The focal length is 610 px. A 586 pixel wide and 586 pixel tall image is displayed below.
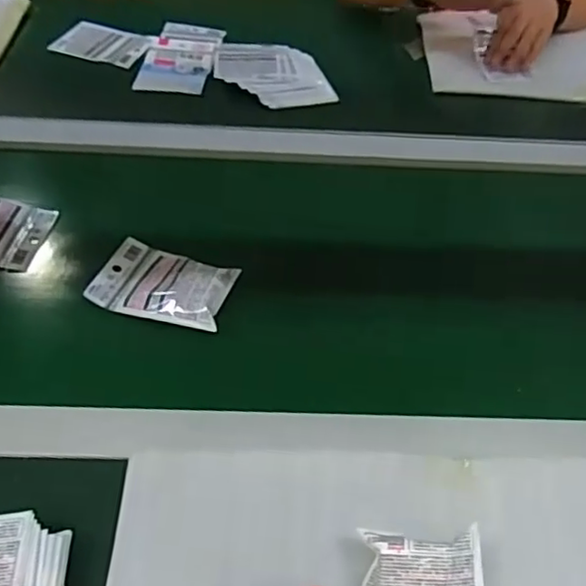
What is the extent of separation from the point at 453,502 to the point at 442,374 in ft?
1.350

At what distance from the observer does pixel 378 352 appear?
34.61 inches

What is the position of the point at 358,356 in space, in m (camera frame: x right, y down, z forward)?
(0.100, 0.099, 0.879)

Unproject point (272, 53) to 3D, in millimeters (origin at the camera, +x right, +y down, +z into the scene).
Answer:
(-25, -348, 970)

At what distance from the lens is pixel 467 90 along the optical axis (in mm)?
935

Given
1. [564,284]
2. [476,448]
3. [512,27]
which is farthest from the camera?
[512,27]

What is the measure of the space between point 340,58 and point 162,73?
0.451m

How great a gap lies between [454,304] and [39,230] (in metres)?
0.543

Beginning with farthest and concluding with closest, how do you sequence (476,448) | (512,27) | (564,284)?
(512,27), (564,284), (476,448)

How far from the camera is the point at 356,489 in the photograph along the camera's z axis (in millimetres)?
478

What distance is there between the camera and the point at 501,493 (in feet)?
1.479

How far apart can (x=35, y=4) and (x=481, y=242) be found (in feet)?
2.681

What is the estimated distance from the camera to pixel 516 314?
32.50 inches

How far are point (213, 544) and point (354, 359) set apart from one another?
1.502 ft

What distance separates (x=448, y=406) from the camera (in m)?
0.846

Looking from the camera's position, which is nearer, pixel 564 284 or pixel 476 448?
pixel 476 448

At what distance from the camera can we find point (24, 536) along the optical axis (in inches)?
17.15

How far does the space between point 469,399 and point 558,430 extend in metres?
0.374

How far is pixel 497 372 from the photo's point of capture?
32.52 inches

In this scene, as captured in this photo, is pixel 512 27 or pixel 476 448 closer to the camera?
pixel 476 448

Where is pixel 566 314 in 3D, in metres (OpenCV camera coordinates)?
(0.366, 0.032, 0.785)

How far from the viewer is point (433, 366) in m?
0.864
